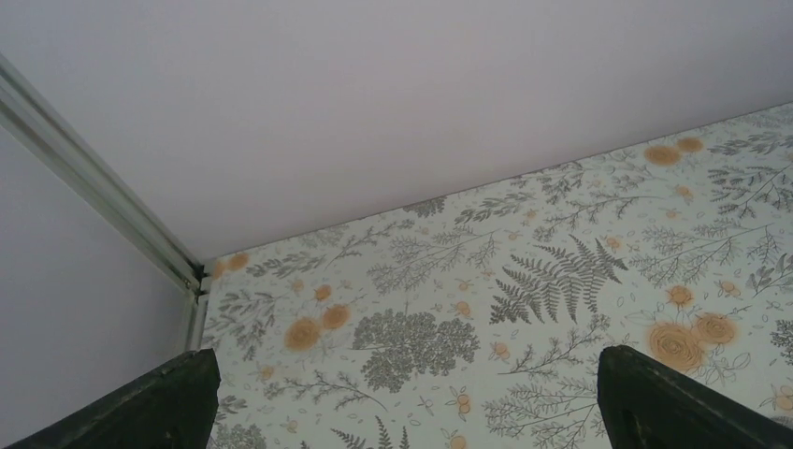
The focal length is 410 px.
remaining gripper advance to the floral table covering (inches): 10.5
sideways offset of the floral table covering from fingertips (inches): right: 0.4
